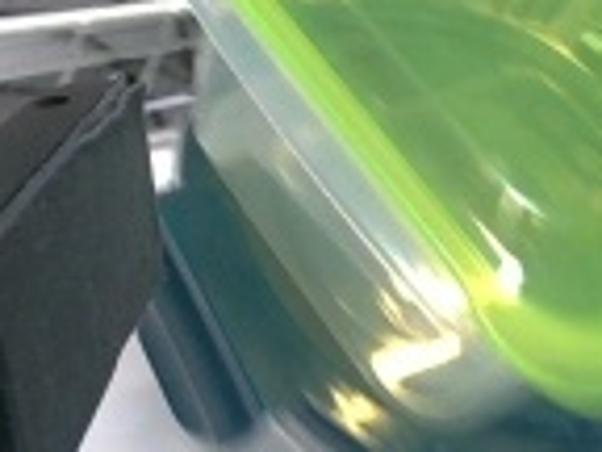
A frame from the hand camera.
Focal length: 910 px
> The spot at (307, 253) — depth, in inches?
7.2 inches
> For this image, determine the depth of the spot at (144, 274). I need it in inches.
4.4 inches
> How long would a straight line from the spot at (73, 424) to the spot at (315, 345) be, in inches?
3.4 inches
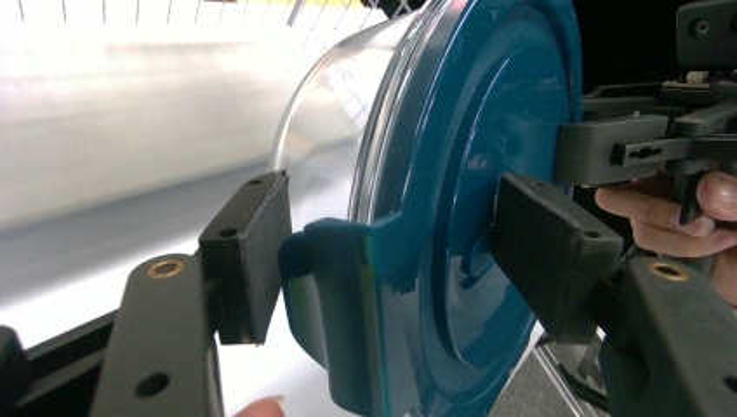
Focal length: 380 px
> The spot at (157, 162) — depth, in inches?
11.1 inches
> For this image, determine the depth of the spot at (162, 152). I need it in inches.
11.4 inches
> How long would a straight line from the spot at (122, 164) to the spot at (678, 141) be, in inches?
12.5 inches
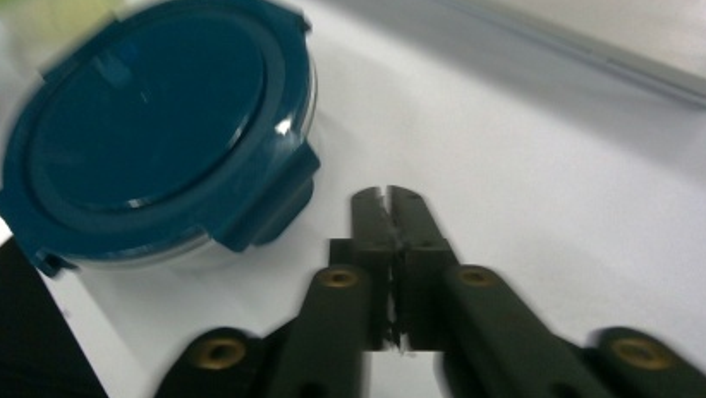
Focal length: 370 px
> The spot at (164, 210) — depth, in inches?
5.5 inches
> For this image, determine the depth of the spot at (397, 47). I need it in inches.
9.7 inches
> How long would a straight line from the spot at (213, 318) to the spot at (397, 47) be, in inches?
7.8 inches
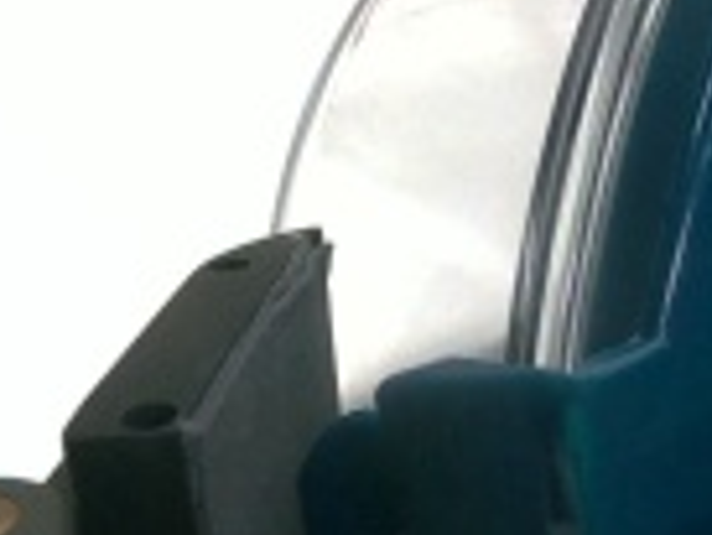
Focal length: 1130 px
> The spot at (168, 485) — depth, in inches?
3.0 inches
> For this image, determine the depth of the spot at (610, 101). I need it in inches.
3.3 inches
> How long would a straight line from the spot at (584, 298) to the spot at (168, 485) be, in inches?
1.2 inches
